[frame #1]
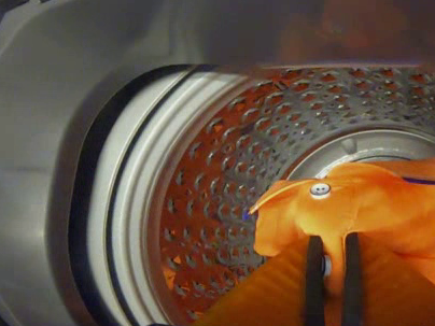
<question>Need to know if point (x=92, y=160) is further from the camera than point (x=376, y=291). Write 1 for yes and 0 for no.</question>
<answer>1</answer>
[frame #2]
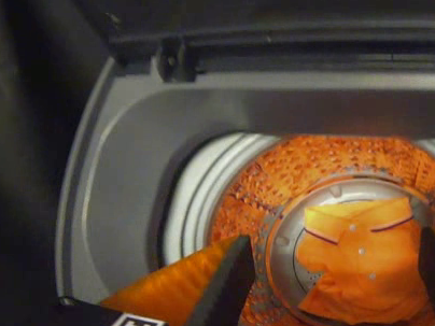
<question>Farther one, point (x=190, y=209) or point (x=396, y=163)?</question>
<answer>Point (x=190, y=209)</answer>
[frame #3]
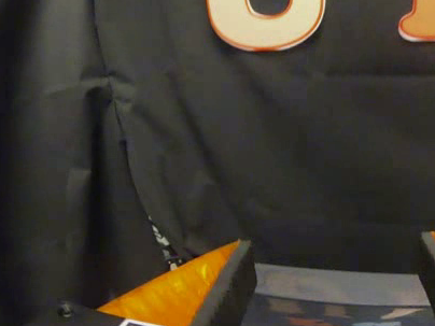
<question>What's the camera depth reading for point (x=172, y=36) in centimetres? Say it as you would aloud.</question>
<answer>Eighty-three centimetres</answer>
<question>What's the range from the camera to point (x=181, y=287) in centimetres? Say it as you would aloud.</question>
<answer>Twelve centimetres</answer>
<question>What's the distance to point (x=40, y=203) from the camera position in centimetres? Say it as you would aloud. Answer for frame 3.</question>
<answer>Seventy-seven centimetres</answer>
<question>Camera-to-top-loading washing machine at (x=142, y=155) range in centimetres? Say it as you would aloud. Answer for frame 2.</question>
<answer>Twenty-seven centimetres</answer>
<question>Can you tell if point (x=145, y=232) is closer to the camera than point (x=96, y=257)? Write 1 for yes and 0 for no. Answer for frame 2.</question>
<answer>0</answer>
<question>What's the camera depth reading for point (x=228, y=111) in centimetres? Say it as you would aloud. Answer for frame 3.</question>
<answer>Eighty-five centimetres</answer>
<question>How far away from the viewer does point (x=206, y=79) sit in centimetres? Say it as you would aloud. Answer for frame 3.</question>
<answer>Eighty-four centimetres</answer>
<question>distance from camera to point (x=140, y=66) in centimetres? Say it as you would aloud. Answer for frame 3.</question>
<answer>Eighty-six centimetres</answer>
